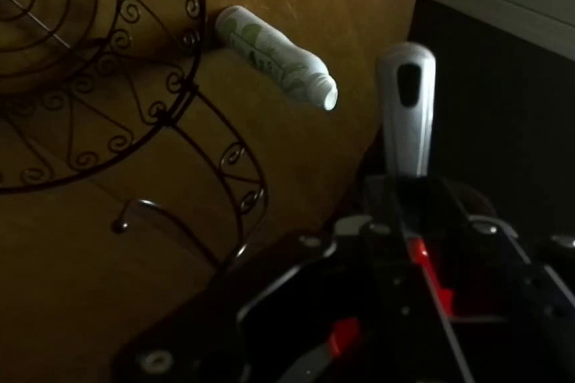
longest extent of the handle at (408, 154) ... 0.04 metres.
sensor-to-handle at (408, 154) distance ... 0.16 metres.
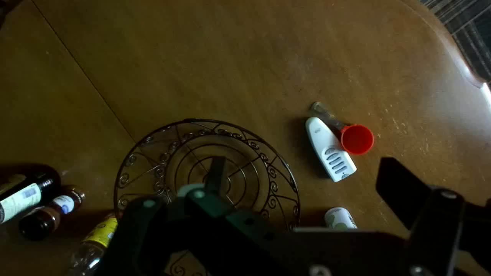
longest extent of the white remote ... 0.13 metres.
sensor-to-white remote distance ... 0.51 metres.
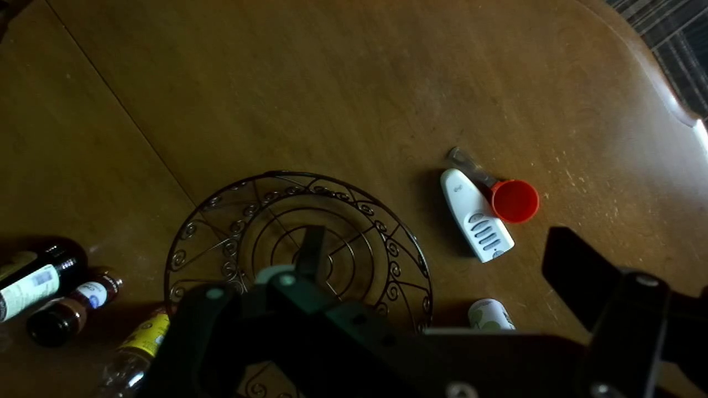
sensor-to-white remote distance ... 0.51 metres.
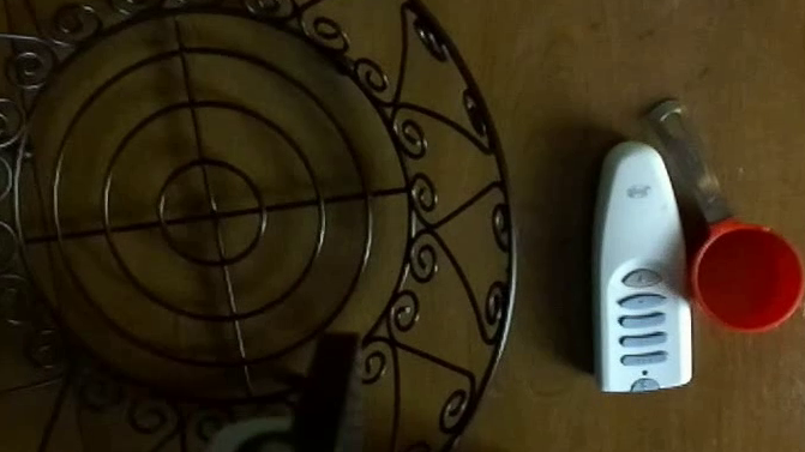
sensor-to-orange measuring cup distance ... 0.43 metres.
